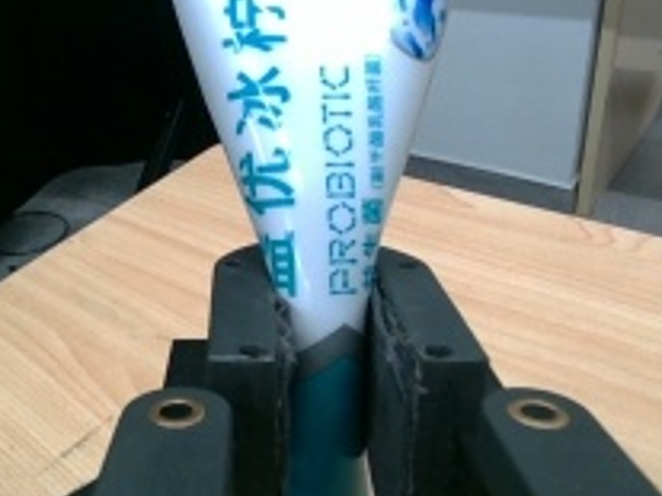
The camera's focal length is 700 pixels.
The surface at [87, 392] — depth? Its depth is about 0.3 meters.
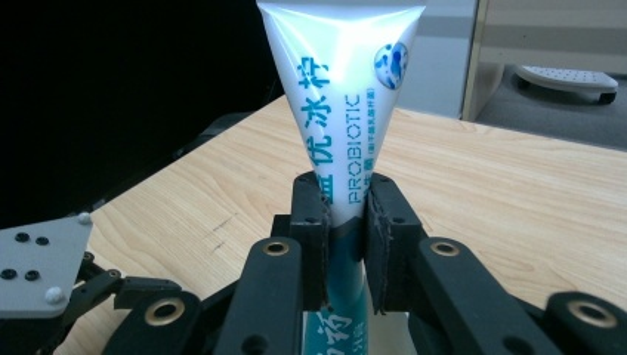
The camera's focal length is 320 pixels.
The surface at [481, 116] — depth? Its depth is about 1.5 meters.
